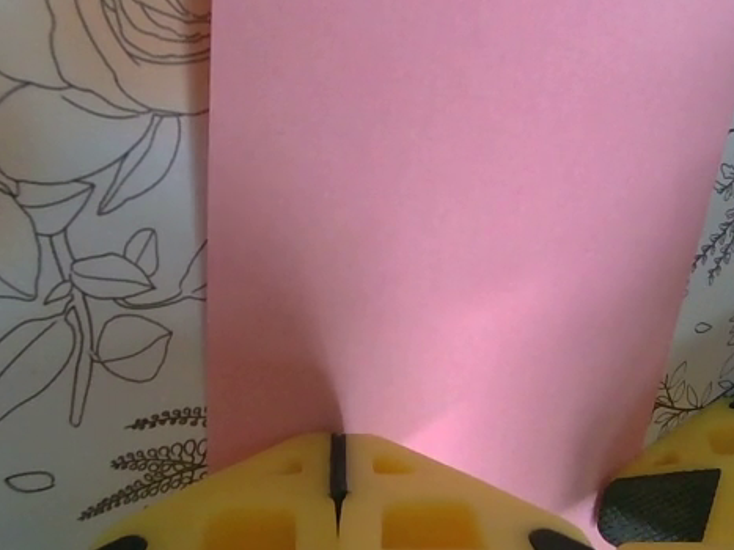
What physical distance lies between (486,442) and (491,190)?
0.152 feet

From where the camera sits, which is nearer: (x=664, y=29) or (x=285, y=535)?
(x=285, y=535)

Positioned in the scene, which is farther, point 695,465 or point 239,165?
point 695,465

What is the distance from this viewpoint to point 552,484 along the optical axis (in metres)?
0.127

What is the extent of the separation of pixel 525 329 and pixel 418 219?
3.2 cm

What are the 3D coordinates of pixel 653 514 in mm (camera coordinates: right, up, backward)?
(59, -50, -134)

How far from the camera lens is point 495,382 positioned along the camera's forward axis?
108 millimetres

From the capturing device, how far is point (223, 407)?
0.276 feet

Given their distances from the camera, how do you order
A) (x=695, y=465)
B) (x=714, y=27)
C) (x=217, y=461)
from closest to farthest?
(x=217, y=461)
(x=714, y=27)
(x=695, y=465)

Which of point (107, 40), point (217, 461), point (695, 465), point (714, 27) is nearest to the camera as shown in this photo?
point (107, 40)

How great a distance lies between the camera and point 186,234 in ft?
0.242

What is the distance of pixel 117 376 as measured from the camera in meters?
0.075

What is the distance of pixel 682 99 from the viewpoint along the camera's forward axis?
11.0cm

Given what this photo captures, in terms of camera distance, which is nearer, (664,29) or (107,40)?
(107,40)

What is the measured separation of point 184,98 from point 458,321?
0.179 feet

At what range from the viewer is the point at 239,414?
0.086 m

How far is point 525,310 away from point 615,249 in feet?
0.071

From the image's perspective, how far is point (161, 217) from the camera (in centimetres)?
7.2

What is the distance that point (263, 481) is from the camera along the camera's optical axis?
0.076m

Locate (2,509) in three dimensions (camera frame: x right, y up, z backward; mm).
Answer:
(-45, -29, -73)

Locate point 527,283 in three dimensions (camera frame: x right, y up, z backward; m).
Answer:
(0.027, -0.001, -0.104)

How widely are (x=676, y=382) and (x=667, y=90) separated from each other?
65 mm

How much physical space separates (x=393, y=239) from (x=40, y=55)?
0.050 m
